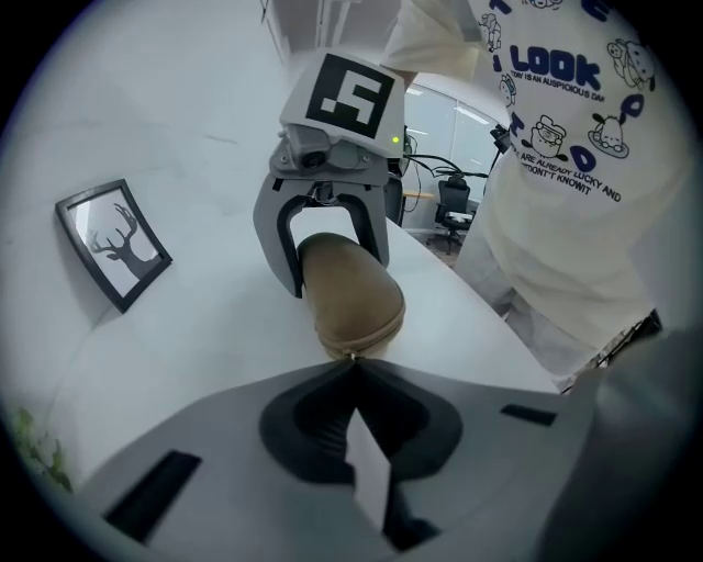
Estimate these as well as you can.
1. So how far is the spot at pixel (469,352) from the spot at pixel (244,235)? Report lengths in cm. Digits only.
45.7
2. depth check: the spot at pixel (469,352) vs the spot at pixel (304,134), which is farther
spot at pixel (469,352)
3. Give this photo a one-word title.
Grippers
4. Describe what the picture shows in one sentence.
A fisheye view shows a gray gripper with a black-and-white marker on top holding a rounded brown object over a white surface, with a framed deer picture on the left and a person in a printed white shirt on the right.
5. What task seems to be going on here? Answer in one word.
Gripping
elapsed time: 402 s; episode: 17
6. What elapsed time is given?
The elapsed time given is 402 s.
